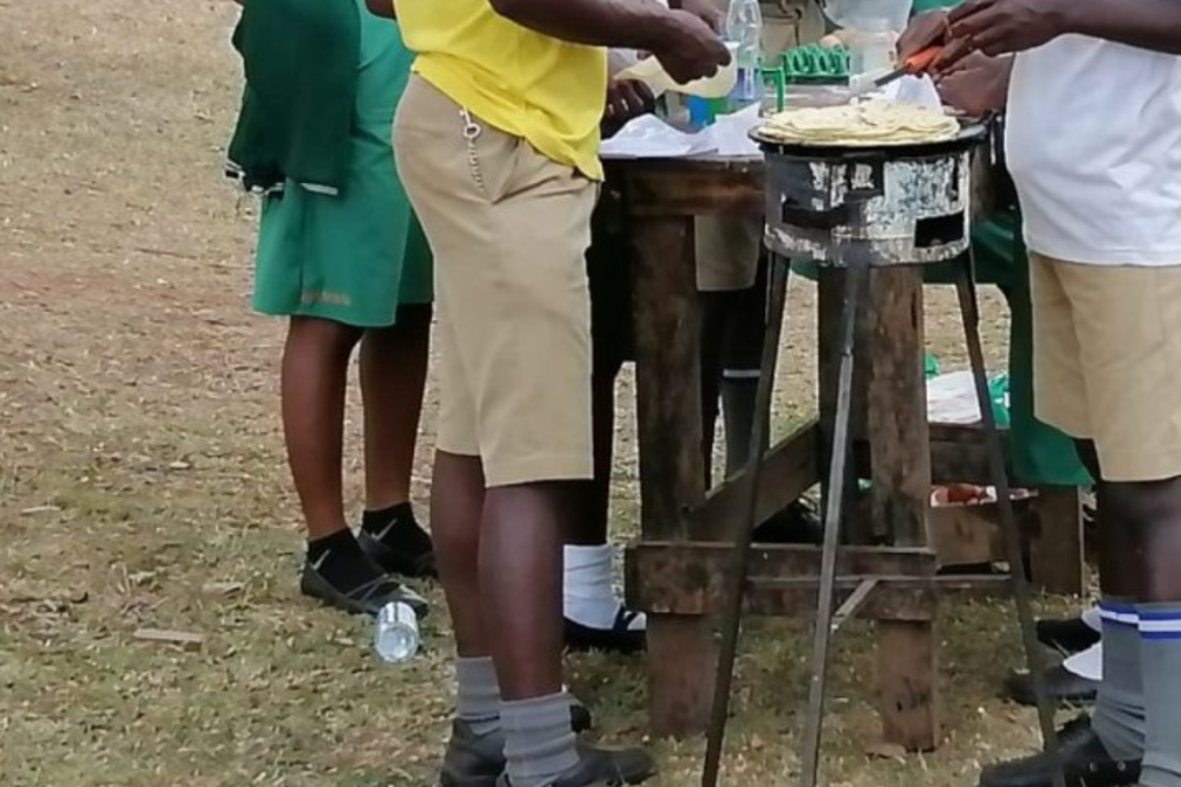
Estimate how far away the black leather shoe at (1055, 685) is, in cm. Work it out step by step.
Opposite edges: (1002, 688), (1099, 682)
True size parallel to the image plane ≈ 18.1 cm
Apparent size = √((1099 − 1002)² + (688 − 682)²) = 97 px
Focal length ≈ 2310 px
Distance from the camera = focal length × true size / apparent size = 2310 × 18.1 / 97 = 431.0 cm
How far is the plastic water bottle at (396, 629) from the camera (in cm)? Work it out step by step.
Opposite edges: (396, 601), (396, 663)
True size parallel to the image plane ≈ 12.2 cm
Apparent size = 663 − 601 = 62 px
Distance from the camera = focal length × true size / apparent size = 2310 × 12.2 / 62 = 454.5 cm
